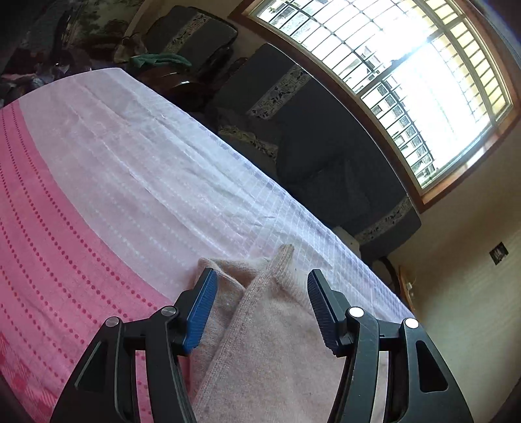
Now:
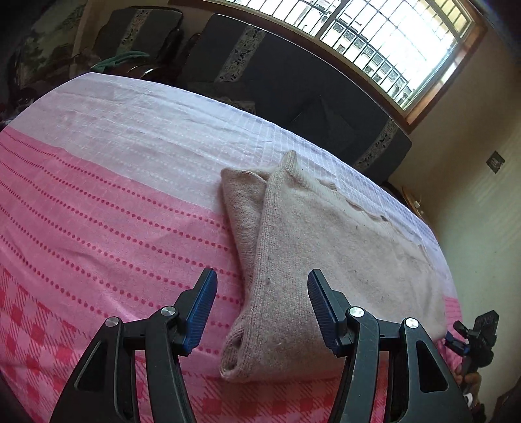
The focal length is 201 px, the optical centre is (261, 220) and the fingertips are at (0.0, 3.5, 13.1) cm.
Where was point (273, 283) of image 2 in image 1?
[212, 410]
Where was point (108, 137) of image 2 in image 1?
[94, 169]
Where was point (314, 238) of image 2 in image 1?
[276, 363]
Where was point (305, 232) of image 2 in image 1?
[267, 357]
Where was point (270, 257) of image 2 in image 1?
[217, 386]
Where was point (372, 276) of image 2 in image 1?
[327, 397]
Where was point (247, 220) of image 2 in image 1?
[207, 336]
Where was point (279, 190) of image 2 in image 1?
[255, 307]
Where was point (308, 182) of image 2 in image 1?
[297, 289]
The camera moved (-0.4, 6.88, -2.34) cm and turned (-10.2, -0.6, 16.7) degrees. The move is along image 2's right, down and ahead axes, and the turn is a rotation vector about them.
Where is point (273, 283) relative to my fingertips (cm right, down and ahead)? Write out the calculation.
Same point in image 1: (212, 410)
Lens distortion: too large to triangulate
Estimated depth ≈ 12.9 cm
Right of the camera ≈ 0.8 cm
Down from the camera ≈ 4.2 cm
From the fingertips = (right, down, depth) − fingertips = (0.8, 4.2, 12.9) − (0.0, 3.5, 13.1) = (0.8, 0.7, -0.2) cm
Between the fingers? yes
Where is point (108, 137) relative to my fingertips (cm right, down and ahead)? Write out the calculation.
Same point in image 1: (94, 169)
Lens distortion: too large to triangulate
Estimated depth ≈ 16.4 cm
Right of the camera ≈ -17.4 cm
Down from the camera ≈ -9.4 cm
From the fingertips = (right, down, depth) − fingertips = (-17.4, -9.4, 16.4) − (0.0, 3.5, 13.1) = (-17.4, -12.9, 3.3) cm
Between the fingers? no
